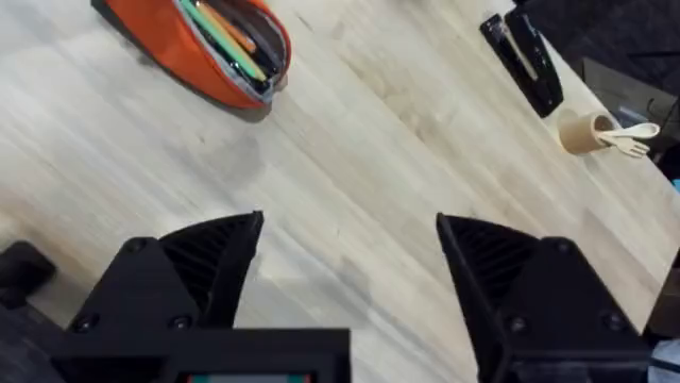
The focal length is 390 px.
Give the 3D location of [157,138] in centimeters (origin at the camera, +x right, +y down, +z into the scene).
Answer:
(-21.7, -5.5, 45.1)

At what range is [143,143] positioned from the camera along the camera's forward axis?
446 mm

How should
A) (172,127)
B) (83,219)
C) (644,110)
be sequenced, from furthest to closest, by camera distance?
(644,110), (172,127), (83,219)

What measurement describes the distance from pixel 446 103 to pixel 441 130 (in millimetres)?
44

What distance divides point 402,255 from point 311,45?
0.31 metres

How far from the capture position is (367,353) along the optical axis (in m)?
0.50

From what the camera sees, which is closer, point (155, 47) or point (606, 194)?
point (155, 47)

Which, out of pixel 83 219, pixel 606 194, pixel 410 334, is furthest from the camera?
pixel 606 194

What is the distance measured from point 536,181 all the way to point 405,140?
238 mm

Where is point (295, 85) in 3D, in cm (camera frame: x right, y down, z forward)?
(-6.5, -13.3, 51.5)

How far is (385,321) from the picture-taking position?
20.13 inches

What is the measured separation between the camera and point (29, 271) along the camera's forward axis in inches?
14.77

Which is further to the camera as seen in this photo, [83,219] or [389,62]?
[389,62]

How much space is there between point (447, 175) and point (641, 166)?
416mm

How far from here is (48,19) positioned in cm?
43.0

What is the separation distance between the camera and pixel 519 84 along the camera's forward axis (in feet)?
2.09

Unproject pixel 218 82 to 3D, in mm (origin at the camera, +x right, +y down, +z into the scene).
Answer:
(-137, -112, 422)

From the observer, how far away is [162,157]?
450 millimetres

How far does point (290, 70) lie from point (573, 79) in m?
0.50

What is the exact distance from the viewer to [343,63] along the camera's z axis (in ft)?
1.78

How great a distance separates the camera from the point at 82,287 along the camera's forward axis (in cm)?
40.8

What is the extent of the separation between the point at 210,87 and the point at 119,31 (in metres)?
0.13

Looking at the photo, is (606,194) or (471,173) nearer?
(471,173)
